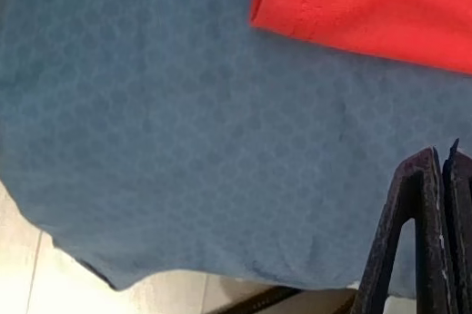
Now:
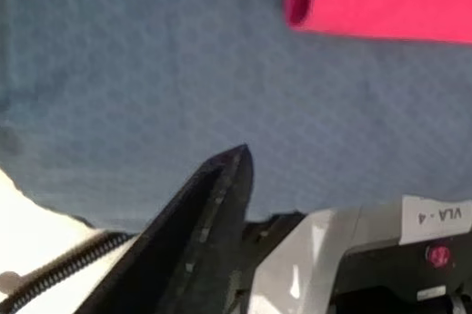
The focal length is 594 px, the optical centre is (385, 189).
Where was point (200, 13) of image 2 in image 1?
[171, 12]
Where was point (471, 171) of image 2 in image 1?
out of view
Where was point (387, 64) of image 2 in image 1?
[366, 87]
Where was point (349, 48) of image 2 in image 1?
[322, 63]
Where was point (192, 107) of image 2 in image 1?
[157, 109]
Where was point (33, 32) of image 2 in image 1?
[22, 24]
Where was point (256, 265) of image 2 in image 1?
out of view
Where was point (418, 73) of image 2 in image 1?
[403, 102]
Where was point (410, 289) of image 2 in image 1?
out of view
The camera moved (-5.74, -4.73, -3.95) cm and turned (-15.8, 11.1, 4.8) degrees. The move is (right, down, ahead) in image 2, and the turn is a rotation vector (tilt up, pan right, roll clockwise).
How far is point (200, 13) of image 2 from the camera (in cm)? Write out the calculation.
Match in image 1: (171, 12)
Lens distortion: small
Without the rotation = (171, 12) rotated by (15.8, -11.1, -4.8) degrees = (-40, -190)
Shift in x = -40 - 200 = -240 px
Pixels from centre = -40 - 385 = -425 px
Depth = (focal length × move right - pixels from centre × move ahead) / shift = (594 × (-5.74) - (-425) × (-3.95)) / (-240) = (-3409.56 - 1678.75) / (-240) = -5088.31 / (-240) = 21.2 cm
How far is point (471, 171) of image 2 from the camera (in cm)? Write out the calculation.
Match in image 1: out of view, so can't triangulate
Estimated depth ≈ 31.5 cm
